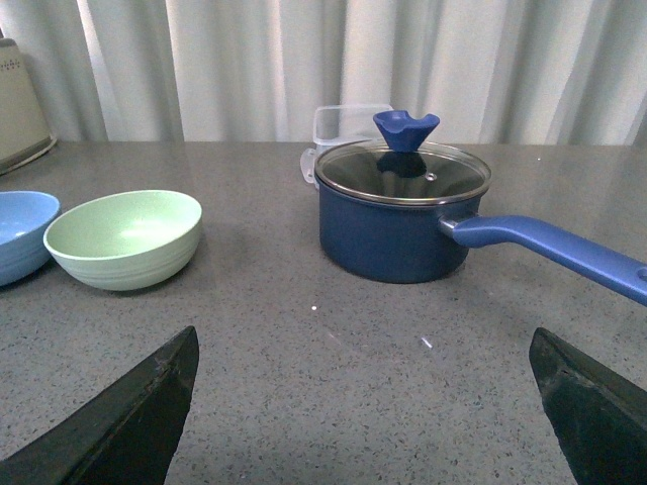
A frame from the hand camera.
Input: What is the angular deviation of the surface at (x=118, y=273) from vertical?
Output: 16°
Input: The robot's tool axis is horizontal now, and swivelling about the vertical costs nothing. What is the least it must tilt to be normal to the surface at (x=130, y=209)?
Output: 23°
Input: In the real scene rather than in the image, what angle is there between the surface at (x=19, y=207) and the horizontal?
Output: 77°
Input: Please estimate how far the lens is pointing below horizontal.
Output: 30°
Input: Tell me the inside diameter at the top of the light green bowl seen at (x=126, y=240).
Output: 5 inches
